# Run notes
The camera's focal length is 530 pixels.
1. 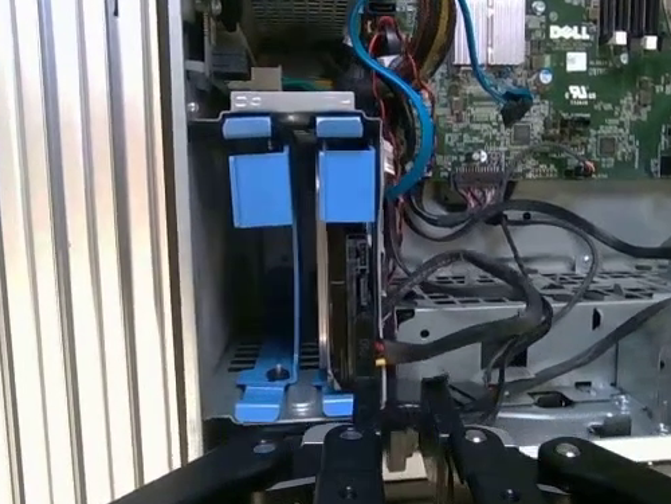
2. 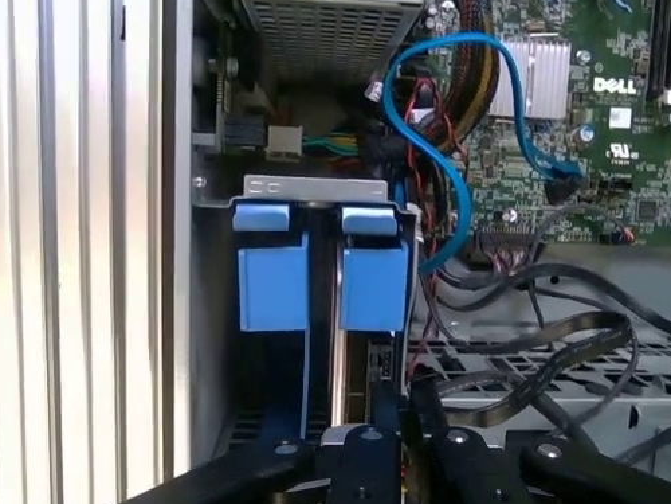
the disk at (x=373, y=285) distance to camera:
16.7cm
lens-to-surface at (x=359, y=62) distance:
22.3cm
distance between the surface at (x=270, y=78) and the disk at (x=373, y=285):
11.5cm
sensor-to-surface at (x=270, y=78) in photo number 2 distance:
23.2cm
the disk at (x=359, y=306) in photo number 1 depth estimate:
20.5cm
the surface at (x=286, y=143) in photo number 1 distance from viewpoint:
19.9cm
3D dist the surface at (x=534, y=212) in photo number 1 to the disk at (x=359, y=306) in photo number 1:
19.7cm
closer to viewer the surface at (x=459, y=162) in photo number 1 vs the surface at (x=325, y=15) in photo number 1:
the surface at (x=325, y=15) in photo number 1
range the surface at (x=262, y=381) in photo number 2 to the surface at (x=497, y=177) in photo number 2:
17.5cm
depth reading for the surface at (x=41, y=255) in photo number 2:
31.1cm
